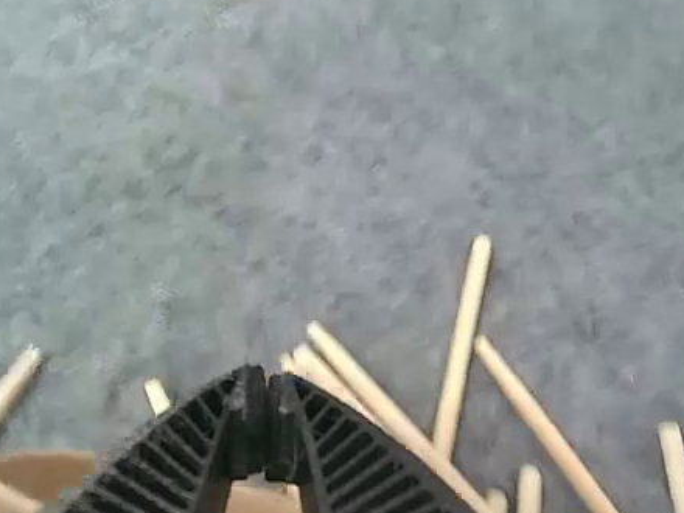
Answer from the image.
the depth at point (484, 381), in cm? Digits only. 20.8
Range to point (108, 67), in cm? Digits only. 24.6
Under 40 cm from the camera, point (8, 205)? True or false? True.
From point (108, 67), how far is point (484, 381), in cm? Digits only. 16.5
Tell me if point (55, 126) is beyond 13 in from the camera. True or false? False.
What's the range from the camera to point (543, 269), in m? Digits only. 0.223
